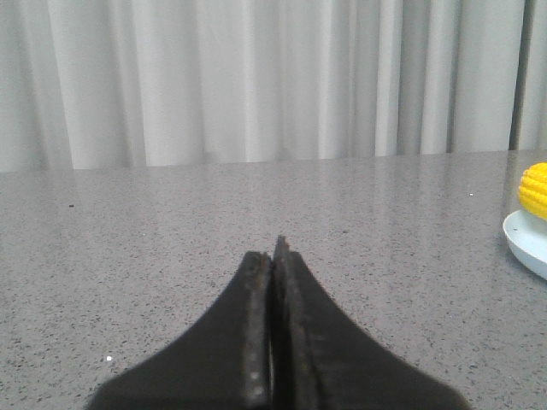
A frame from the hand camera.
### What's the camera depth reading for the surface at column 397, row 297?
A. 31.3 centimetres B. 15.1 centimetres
A

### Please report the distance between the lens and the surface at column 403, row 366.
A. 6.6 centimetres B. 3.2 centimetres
A

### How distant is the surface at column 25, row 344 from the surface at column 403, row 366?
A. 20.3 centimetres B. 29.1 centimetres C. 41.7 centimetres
B

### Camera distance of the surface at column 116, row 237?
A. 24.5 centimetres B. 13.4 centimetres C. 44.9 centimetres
C

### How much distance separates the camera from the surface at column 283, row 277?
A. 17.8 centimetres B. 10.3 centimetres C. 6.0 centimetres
B

